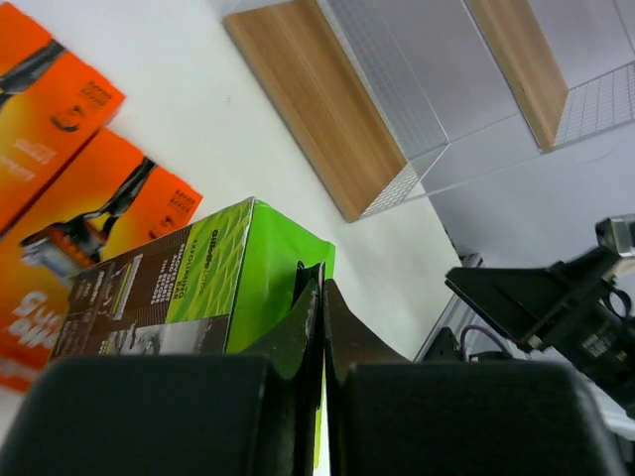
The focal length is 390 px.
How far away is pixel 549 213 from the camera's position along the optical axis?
0.651 metres

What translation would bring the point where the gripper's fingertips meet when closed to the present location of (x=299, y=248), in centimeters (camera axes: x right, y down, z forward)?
(-0.9, -1.5, 1.8)

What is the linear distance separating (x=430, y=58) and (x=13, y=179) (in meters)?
0.533

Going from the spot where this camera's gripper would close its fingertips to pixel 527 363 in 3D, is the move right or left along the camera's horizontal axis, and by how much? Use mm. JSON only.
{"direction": "right", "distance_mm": 19}

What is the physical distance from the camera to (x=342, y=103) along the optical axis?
559 millimetres

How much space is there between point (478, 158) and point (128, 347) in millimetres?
624

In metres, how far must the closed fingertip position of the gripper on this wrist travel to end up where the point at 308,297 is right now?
0.027

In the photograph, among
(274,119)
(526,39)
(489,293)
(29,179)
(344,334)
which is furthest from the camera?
(274,119)

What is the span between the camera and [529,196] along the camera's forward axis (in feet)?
2.145

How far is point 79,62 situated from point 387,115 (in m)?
0.446

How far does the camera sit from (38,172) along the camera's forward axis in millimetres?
279

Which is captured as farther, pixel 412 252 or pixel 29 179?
pixel 412 252

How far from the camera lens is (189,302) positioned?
15.8 centimetres

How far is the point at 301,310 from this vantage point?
10.9cm

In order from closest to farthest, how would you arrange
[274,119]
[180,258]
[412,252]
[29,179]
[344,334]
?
[344,334]
[180,258]
[29,179]
[274,119]
[412,252]

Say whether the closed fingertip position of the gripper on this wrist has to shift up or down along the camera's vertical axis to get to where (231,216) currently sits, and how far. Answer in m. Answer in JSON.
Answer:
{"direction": "up", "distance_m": 0.028}

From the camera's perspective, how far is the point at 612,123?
1.128ft

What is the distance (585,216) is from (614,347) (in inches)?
15.44

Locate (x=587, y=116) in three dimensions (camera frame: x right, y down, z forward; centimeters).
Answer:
(26.7, -12.4, 38.7)

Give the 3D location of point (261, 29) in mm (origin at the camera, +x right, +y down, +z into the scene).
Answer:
(-77, -262, 481)

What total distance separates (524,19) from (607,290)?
29.8 cm

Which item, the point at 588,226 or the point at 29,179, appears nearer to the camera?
the point at 29,179

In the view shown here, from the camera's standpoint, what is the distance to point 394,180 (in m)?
0.598

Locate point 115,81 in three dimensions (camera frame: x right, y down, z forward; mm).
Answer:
(-192, -146, 356)

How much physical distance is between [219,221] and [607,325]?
30.9 centimetres

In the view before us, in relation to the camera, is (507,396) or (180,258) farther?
(180,258)

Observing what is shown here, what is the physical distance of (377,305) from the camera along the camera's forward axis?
0.531 meters
